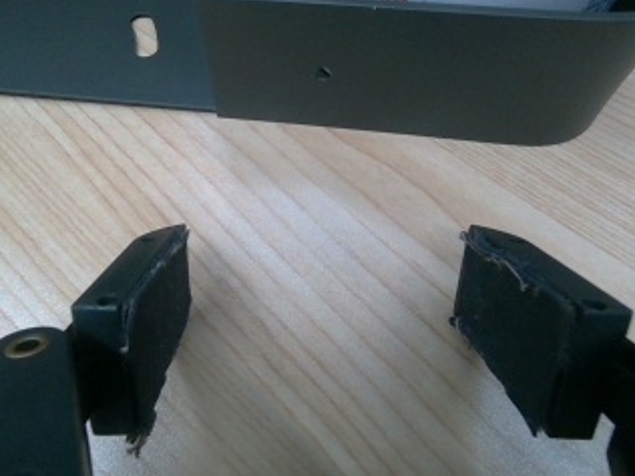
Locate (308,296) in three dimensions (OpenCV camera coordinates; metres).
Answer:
(-0.002, 0.014, 0.109)

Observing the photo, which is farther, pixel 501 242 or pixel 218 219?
pixel 218 219

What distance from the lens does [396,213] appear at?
0.12m

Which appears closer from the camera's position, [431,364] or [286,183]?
[431,364]

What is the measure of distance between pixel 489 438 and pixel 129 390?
2.96 inches

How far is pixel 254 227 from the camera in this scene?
0.12 meters

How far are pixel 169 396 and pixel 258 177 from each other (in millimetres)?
63

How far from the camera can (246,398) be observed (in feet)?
0.32

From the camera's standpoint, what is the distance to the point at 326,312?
107mm

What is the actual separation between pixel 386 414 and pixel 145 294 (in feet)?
0.20

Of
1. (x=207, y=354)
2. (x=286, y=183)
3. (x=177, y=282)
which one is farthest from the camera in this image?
(x=286, y=183)

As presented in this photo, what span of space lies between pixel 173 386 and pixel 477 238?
72 mm

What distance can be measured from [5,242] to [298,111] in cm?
9.1

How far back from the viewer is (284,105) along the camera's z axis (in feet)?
0.43

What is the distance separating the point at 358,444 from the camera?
0.09 meters

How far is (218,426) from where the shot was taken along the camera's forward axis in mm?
93

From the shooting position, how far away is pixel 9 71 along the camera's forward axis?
14.1 centimetres

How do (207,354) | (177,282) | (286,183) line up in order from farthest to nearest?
(286,183) > (207,354) > (177,282)

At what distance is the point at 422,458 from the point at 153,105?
0.409 ft

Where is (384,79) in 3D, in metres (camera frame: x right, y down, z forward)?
(0.018, -0.043, 0.119)

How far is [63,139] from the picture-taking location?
5.10 inches

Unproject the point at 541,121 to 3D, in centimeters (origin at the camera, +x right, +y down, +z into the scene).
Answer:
(6.3, -3.3, 12.9)

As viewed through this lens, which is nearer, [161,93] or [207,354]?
[207,354]
